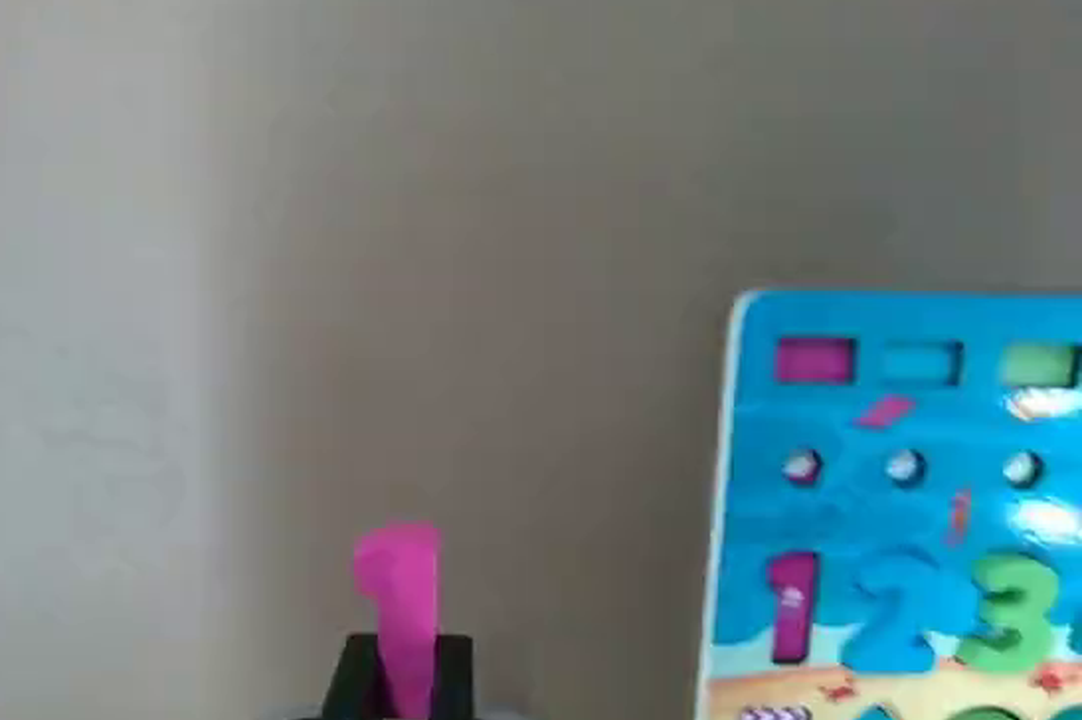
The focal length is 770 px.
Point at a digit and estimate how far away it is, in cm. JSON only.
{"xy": [1023, 586], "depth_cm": 24.1}
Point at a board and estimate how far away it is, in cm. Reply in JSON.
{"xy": [891, 663], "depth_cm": 24.4}
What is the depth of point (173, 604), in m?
0.240
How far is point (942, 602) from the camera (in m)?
0.244
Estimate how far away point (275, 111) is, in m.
0.216
